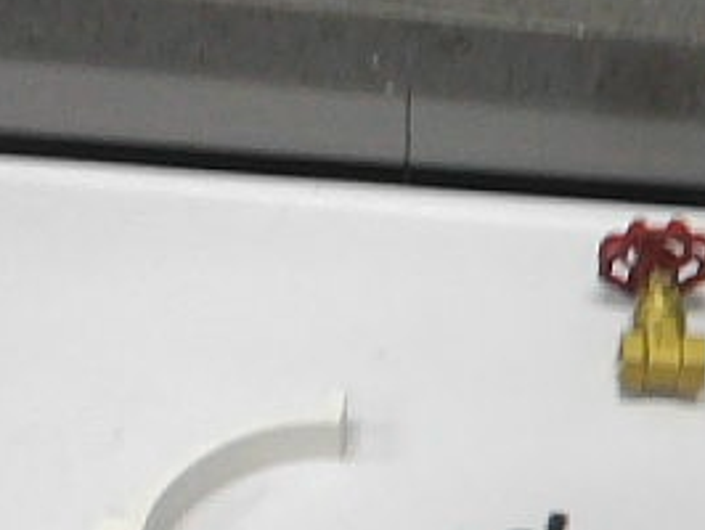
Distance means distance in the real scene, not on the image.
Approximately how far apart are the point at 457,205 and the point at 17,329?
201mm

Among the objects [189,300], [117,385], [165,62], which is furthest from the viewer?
[165,62]

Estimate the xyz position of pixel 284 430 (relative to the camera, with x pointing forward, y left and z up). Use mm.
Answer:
(488, 25, -62)

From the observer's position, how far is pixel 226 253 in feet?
1.928

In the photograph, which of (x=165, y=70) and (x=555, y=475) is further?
(x=165, y=70)

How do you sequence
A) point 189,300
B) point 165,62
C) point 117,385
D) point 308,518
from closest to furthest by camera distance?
point 308,518, point 117,385, point 189,300, point 165,62

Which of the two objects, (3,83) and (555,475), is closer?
(555,475)

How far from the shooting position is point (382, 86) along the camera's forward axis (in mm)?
592

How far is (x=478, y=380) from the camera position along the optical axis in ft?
1.709

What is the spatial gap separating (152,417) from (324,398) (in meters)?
0.065

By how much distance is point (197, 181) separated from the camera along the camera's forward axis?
24.75 inches

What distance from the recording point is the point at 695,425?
0.498 metres

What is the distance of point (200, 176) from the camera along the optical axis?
63.2cm

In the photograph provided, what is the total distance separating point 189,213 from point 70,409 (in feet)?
0.420

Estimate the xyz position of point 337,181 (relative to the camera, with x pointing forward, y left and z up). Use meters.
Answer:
(0.628, 0.006, 0.040)

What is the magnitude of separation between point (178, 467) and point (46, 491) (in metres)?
0.052

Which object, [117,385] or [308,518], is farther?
[117,385]

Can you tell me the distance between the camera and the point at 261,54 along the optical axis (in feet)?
1.931

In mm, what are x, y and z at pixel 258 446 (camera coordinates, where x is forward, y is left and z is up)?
(486, 34, -67)

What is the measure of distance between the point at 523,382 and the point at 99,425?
164 mm

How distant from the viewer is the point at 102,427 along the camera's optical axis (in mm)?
508

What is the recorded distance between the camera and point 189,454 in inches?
18.67

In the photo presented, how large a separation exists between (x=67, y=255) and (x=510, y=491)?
0.750ft
